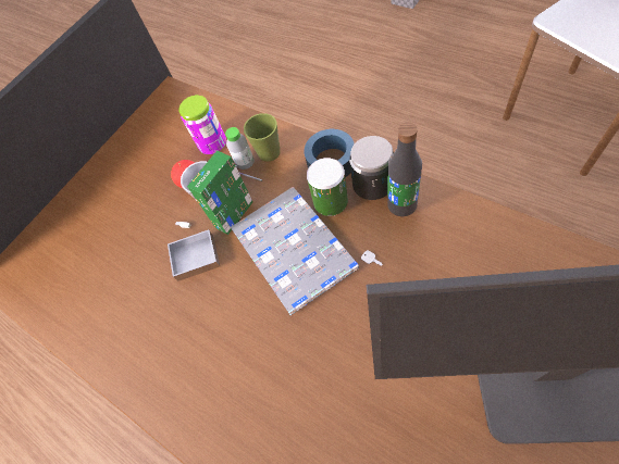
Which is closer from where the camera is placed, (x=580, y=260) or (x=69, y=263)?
(x=580, y=260)

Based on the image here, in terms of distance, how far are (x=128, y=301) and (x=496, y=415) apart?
2.368ft

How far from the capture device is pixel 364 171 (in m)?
0.856

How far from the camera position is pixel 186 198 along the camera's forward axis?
1017mm

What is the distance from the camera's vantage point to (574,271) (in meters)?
0.312

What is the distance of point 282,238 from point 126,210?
397mm

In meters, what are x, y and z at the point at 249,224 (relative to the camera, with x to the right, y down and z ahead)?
(-0.129, -0.017, 0.941)

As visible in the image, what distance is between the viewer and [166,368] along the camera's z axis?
2.722ft

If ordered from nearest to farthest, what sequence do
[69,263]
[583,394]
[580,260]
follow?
1. [583,394]
2. [580,260]
3. [69,263]

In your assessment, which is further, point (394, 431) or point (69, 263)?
point (69, 263)

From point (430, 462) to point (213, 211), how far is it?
0.582 meters

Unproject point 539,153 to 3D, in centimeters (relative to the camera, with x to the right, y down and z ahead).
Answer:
(91.3, -31.3, 179.3)

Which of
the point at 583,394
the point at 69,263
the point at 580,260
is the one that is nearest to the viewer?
the point at 583,394

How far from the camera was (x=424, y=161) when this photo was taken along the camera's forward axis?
1.857 m

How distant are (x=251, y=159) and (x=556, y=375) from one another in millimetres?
727

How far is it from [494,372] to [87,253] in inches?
33.77

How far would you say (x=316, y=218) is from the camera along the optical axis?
923 millimetres

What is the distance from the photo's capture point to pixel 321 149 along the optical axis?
101.5 cm

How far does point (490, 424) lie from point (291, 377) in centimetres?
33.3

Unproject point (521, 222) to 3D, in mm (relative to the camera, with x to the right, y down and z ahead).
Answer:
(410, -19, 868)

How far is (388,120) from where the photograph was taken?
6.529ft

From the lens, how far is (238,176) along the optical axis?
892mm

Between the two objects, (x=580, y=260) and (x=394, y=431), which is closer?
(x=394, y=431)
